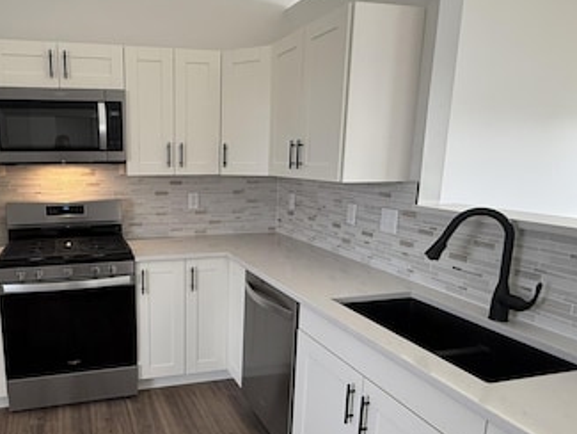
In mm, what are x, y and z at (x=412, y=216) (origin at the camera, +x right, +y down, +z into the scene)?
(540, 8, 2278)

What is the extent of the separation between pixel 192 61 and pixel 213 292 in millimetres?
1509

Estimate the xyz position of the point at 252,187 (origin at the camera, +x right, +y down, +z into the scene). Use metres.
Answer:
(-0.33, -0.22, 3.40)

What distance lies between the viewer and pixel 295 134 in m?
2.56

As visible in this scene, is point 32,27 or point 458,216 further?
point 32,27

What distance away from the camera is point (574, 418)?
45.0 inches

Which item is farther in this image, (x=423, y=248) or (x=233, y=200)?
(x=233, y=200)

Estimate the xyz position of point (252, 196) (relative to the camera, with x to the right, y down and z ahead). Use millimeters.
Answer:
(-328, -151, 3410)

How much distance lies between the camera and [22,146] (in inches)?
89.8

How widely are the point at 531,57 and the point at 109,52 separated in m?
3.16

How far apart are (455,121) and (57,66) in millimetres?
2853

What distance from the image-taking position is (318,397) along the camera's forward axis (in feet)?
6.16

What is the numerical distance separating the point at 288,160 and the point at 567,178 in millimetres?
2814

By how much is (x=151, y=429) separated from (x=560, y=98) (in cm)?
397

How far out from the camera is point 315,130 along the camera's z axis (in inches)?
92.4

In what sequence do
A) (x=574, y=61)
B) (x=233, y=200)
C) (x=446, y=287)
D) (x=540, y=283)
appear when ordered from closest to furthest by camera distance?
(x=540, y=283) < (x=446, y=287) < (x=233, y=200) < (x=574, y=61)

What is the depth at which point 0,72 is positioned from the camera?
7.40ft

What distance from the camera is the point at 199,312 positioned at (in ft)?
8.93

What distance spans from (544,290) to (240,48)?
2237mm

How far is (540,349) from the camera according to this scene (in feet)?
5.28

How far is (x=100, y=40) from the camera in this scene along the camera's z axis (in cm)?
274

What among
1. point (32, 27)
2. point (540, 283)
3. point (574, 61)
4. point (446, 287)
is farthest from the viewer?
point (574, 61)

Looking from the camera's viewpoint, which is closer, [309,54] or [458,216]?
[458,216]
